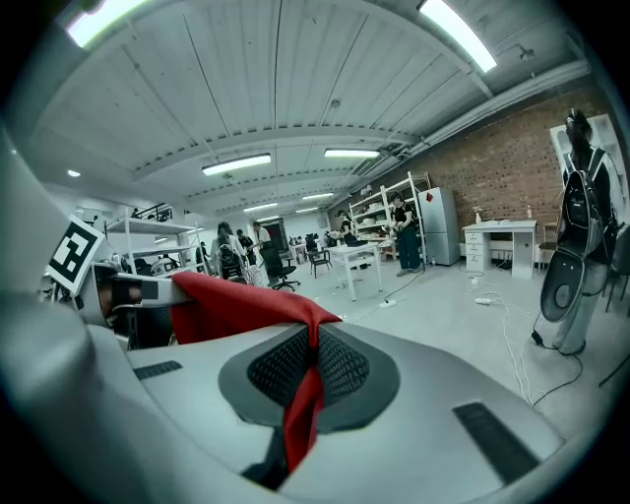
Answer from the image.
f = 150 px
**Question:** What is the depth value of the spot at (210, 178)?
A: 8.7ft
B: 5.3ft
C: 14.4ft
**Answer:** A: 8.7ft

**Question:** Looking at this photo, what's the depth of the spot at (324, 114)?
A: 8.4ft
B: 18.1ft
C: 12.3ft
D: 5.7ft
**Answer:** D: 5.7ft

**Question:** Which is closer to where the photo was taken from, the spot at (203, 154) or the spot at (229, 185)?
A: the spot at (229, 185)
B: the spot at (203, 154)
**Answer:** B: the spot at (203, 154)

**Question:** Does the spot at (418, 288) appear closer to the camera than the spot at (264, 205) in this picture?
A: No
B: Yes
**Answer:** B: Yes

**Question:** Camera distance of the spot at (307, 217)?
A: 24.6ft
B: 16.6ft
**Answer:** B: 16.6ft

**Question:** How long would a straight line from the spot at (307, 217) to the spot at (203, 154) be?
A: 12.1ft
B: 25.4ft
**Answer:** A: 12.1ft

